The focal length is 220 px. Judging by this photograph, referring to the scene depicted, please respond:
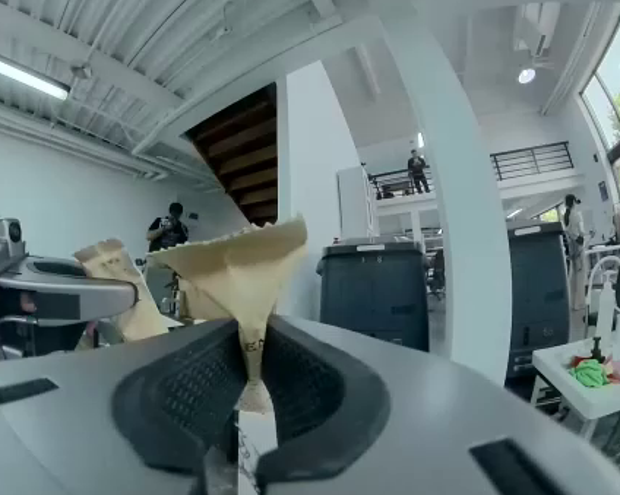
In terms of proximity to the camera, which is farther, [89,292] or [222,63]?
[222,63]

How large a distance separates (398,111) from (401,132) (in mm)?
608

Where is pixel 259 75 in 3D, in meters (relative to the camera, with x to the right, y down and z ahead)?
(-0.341, -1.338, 1.357)

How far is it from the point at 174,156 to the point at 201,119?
1.20m

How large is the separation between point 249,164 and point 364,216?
1.44 m

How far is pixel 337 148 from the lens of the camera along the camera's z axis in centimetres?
243.0

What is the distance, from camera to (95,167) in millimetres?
2127

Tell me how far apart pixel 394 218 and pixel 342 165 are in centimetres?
396.7

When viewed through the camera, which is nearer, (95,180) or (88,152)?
(88,152)

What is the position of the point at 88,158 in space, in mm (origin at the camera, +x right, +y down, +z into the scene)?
(-3105, -1160, 1956)

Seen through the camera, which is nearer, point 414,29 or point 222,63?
point 414,29

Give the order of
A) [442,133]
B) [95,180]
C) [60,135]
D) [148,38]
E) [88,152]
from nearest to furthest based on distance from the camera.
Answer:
[442,133]
[148,38]
[60,135]
[88,152]
[95,180]

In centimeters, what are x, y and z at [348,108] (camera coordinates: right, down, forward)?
(131.6, -403.9, 581.8)

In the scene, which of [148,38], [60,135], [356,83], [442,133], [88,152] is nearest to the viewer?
[442,133]

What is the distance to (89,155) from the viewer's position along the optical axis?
1.95 m

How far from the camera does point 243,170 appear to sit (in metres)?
2.54

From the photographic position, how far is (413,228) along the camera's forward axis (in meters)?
5.75

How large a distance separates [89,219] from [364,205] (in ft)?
11.86

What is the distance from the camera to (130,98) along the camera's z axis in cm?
149.4

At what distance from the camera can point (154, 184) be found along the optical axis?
3.04m

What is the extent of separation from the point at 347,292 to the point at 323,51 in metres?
1.58

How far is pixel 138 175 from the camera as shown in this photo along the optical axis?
268.7cm

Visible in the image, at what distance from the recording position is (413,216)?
5.76 m
